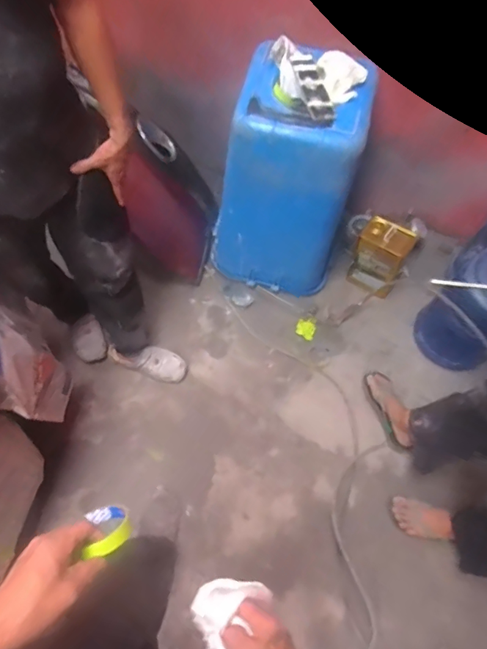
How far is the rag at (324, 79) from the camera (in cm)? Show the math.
Endpoints: (270, 52), (356, 96)
Real span ≈ 25.6 cm
Span in pixels = √((356 - 270)² + (96 - 52)²) = 97 px
Focal length ≈ 460 px
Distance from the camera = focal length × real span / span in pixels = 460 × 25.6 / 97 = 121.4 cm
